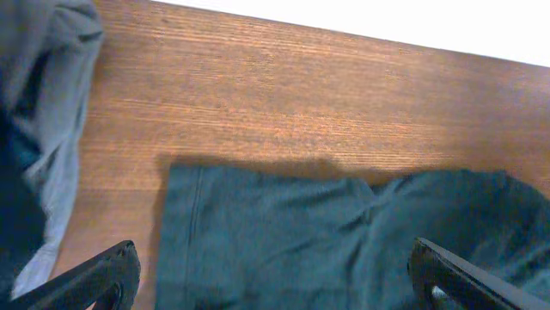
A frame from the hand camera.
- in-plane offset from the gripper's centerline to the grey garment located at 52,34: 13.4 centimeters to the left, 6.5 centimeters up.
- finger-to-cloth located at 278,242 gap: 13.2 centimeters.
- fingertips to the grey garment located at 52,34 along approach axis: 11.1 centimeters.
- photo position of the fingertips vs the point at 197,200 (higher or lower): Lower.
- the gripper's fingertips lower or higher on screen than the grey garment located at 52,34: Lower.
